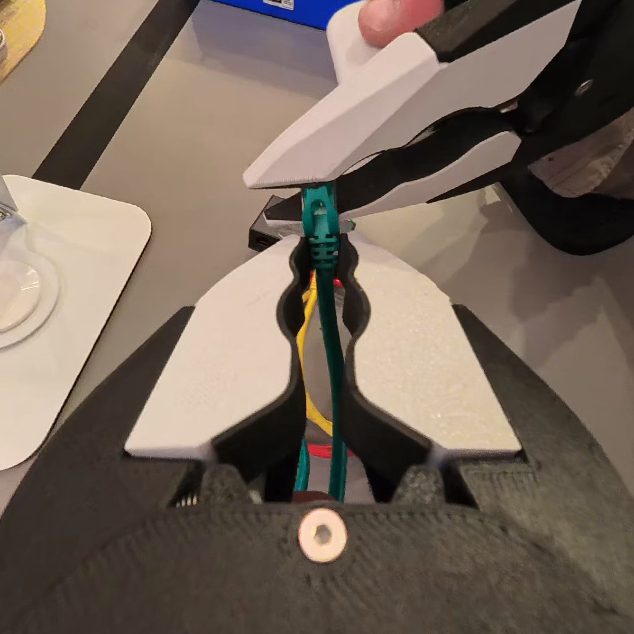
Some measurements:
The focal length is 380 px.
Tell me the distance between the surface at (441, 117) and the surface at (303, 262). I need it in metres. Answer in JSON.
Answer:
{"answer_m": 0.061}
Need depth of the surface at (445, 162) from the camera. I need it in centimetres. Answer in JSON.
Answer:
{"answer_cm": 13.1}
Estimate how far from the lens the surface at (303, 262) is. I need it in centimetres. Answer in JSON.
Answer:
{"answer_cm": 12.0}
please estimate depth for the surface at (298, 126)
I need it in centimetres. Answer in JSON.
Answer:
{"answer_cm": 10.6}
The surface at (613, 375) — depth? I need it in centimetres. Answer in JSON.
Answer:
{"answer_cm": 34.0}
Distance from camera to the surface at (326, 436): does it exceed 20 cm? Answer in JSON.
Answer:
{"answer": true}
